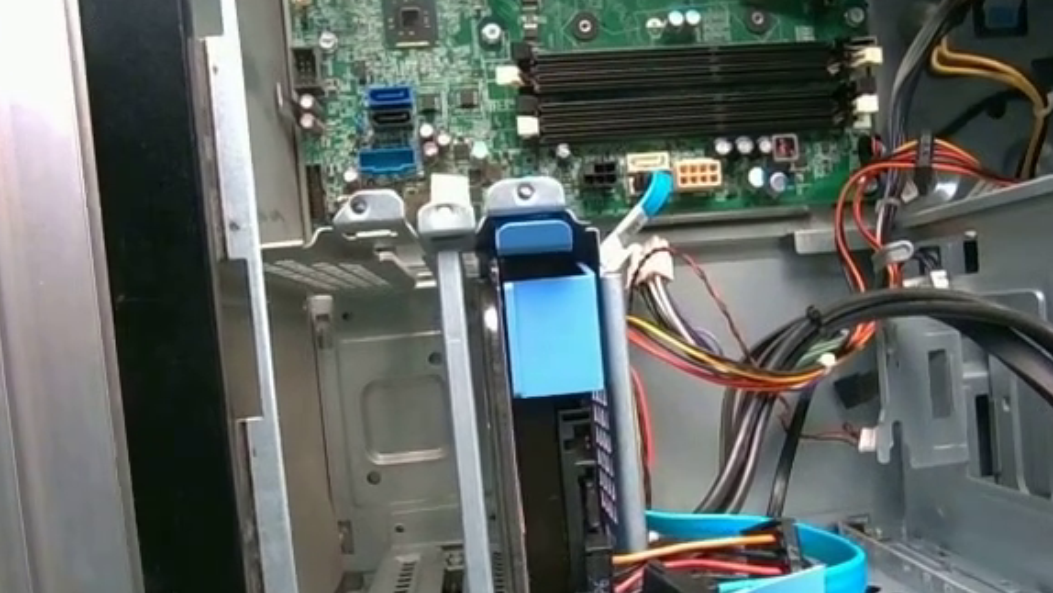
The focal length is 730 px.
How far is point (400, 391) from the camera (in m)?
0.321
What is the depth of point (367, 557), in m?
0.317
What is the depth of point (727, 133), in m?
0.313
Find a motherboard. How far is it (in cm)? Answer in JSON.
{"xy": [578, 41], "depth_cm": 31.0}
